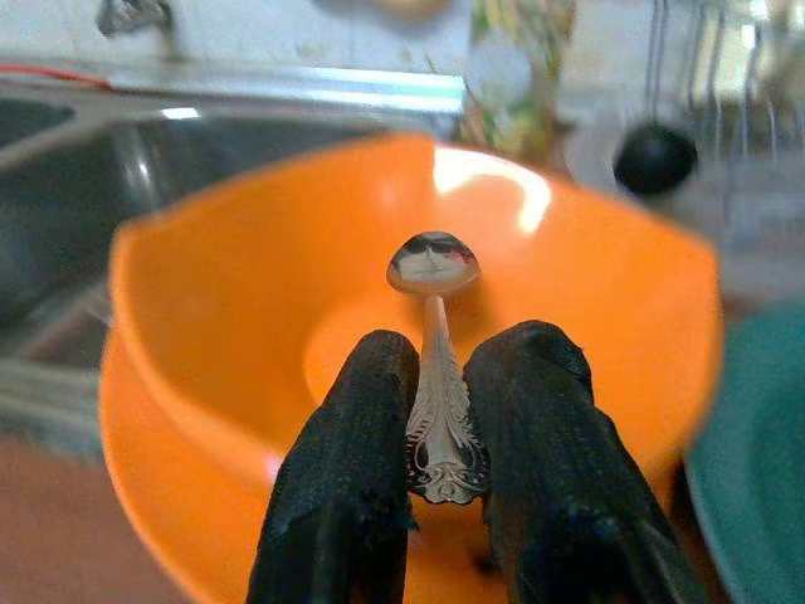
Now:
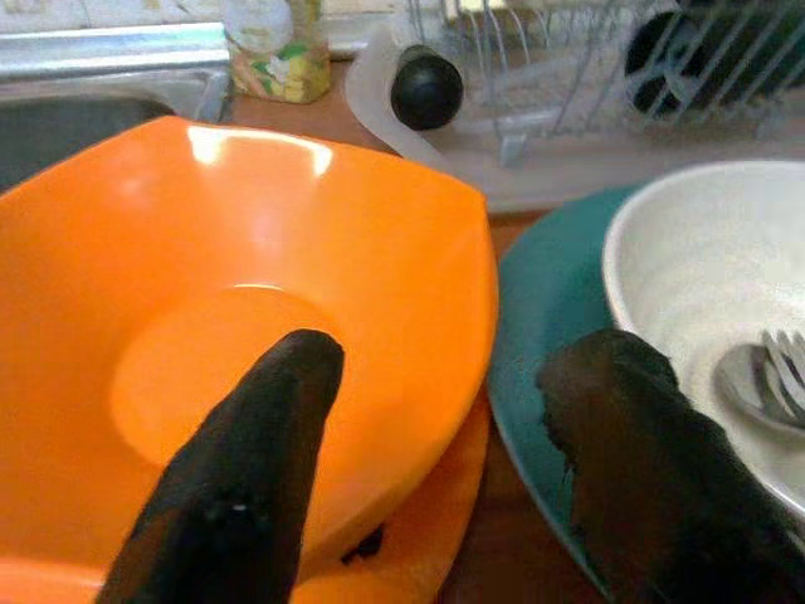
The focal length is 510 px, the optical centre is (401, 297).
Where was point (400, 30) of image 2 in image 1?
[631, 107]
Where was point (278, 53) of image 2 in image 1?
[508, 108]
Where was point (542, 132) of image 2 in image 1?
[782, 222]
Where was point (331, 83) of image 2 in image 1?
[549, 144]
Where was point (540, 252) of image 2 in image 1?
[768, 336]
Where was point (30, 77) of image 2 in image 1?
[298, 103]
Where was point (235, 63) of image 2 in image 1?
[466, 113]
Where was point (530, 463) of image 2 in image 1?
[732, 551]
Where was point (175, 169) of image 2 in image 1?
[409, 177]
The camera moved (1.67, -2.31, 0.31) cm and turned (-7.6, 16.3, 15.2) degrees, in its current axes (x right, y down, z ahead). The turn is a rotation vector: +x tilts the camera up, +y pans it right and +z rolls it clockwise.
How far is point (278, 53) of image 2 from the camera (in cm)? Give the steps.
In image 1: (508, 108)
Lens distortion: small
Corrected for the turn = (508, 108) rotated by (7.6, -16.3, -15.2) degrees = (299, 25)
Parallax in y = 25 - 53 = -28 px
Pixels from centre = 25 - 297 = -272 px
Depth = (focal length · move down - pixels from centre · move ahead) / parallax = (510 · (-2.31) - (-272) · 0.31) / (-28) = (-1178.1 - (-84.32)) / (-28) = -1093.78 / (-28) = 39.1 cm
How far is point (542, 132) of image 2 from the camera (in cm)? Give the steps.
In image 1: (782, 222)
Lens distortion: small
Corrected for the turn = (782, 222) rotated by (7.6, -16.3, -15.2) degrees = (566, 97)
Parallax in y = 97 - 132 = -35 px
Pixels from centre = 97 - 297 = -200 px
Depth = (focal length · move down - pixels from centre · move ahead) / parallax = (510 · (-2.31) - (-200) · 0.31) / (-35) = (-1178.1 - (-62)) / (-35) = -1116.1 / (-35) = 31.9 cm
